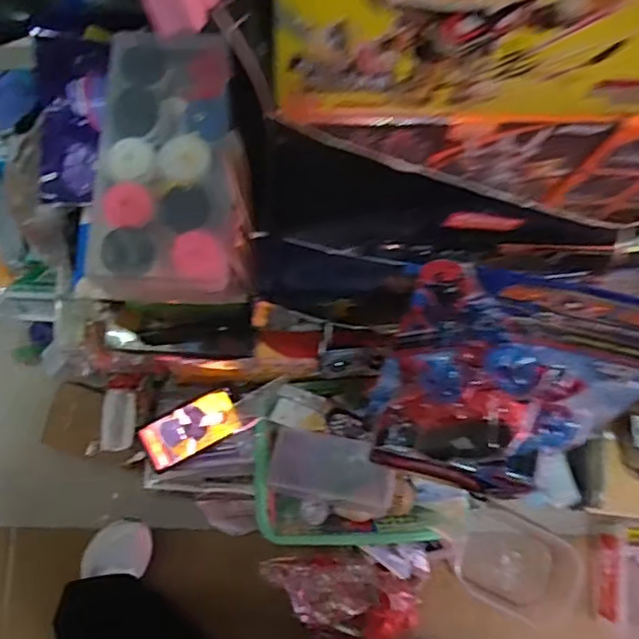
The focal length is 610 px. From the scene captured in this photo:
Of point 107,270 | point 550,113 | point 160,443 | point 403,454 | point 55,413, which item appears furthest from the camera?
point 55,413

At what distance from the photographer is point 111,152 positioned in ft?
1.298

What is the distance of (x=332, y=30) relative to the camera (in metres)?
0.208

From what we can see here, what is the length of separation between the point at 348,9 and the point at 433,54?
1.48 inches

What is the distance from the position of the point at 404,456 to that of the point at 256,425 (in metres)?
0.384

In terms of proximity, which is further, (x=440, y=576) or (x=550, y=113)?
(x=440, y=576)

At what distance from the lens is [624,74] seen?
0.231m

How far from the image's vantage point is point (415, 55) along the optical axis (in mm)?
218

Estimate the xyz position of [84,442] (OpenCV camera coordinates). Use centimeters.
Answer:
(-41.2, 21.6, 105.3)

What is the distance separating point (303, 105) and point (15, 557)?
107.6cm

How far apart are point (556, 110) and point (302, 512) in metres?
0.760

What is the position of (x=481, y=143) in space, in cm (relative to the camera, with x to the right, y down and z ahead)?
(7.1, -7.7, 27.4)

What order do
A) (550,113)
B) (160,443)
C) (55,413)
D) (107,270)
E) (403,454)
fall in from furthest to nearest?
(55,413) → (160,443) → (403,454) → (107,270) → (550,113)

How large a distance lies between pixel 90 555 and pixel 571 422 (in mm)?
832

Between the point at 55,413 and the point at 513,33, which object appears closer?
the point at 513,33

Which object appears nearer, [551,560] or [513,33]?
[513,33]

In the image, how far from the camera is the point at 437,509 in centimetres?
91.8

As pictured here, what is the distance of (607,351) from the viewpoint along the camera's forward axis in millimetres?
393

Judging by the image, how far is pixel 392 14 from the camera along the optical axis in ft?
0.659

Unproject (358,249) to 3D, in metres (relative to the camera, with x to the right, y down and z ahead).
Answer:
(0.024, -0.044, 0.387)

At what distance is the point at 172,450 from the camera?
88.9cm

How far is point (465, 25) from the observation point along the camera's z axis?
0.674 feet

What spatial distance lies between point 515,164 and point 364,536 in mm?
734
